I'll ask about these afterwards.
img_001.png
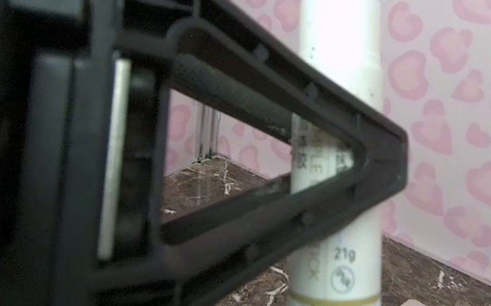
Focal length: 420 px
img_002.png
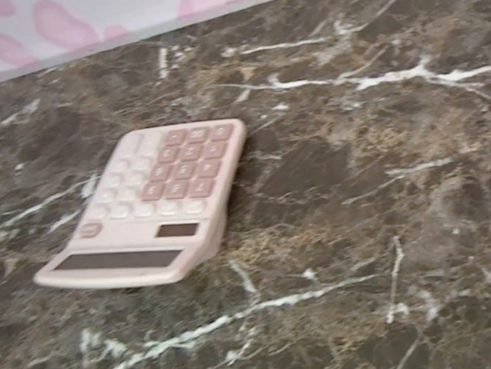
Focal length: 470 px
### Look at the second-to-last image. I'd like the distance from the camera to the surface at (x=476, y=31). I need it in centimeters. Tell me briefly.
Around 54.3 centimetres.

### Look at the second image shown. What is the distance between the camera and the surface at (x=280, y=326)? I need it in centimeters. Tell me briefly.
Close to 31.5 centimetres.

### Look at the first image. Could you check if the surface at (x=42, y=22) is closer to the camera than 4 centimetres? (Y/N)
N.

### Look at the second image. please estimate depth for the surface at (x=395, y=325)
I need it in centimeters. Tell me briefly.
27.3 centimetres from the camera.

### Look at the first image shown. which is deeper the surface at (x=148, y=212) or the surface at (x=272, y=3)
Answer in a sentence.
My answer is the surface at (x=272, y=3).

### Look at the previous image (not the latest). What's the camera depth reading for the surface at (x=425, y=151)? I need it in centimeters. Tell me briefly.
Close to 63.0 centimetres.

